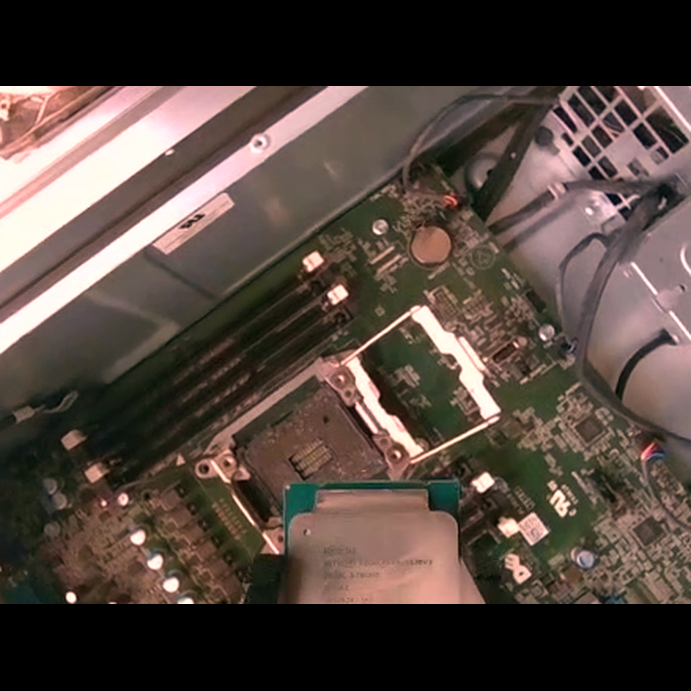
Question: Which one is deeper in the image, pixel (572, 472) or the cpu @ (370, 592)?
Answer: pixel (572, 472)

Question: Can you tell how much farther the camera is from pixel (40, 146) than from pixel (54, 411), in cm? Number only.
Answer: 5.4

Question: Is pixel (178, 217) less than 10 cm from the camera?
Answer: No.

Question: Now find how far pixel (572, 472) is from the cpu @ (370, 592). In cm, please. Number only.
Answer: 19.3

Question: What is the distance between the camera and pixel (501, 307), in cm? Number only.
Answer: 32.1

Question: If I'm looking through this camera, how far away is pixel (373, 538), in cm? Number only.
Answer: 15.9

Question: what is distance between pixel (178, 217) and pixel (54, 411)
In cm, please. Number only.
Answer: 17.0

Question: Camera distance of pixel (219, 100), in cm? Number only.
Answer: 35.4

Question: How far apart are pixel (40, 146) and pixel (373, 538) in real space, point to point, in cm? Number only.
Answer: 31.3

